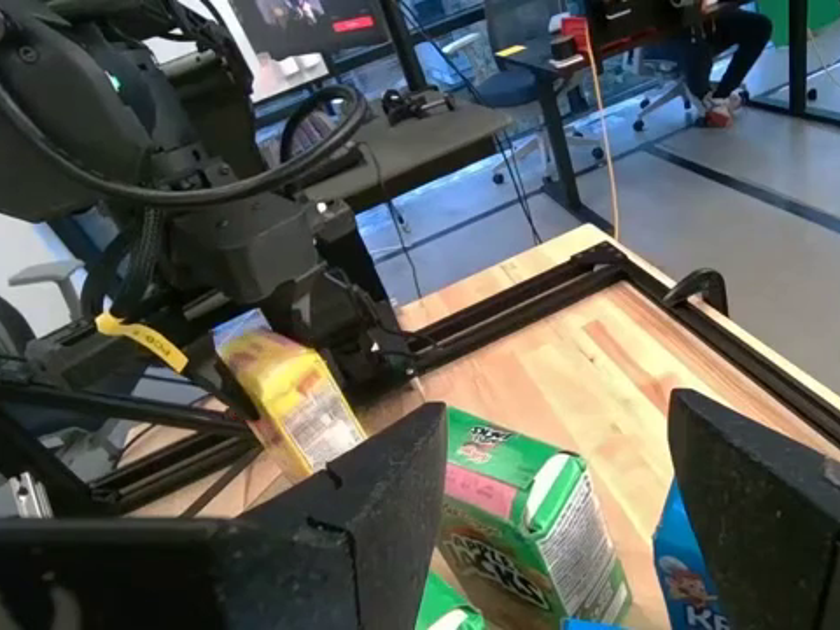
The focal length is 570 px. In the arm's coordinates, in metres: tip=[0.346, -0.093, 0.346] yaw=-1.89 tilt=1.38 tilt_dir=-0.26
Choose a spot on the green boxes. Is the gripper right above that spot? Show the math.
Green boxes: pixel (504, 510)
Going straight down, the gripper lands: below the picture
Offset right in the picture ≈ -0.037 m
Offset up in the picture ≈ 0.054 m
Picture right, in the arm's axes = (cos(yaw), sin(yaw)) = (cos(-1.89), sin(-1.89)) = (-0.314, -0.949)
Picture up, in the arm's axes = (-sin(yaw), cos(yaw)) = (0.949, -0.314)
Move = offset right × picture right + offset up × picture up = -0.037 × (-0.314, -0.949) + 0.054 × (0.949, -0.314) = (0.063, 0.018) m
Target = tip + move = (0.346, -0.093) + (0.063, 0.018) = (0.409, -0.075) m
Length of the move = √(0.063² + 0.018²) = 0.066 m
Lined up (within 0.02 m)? 0.066 ≥ 0.02, so no
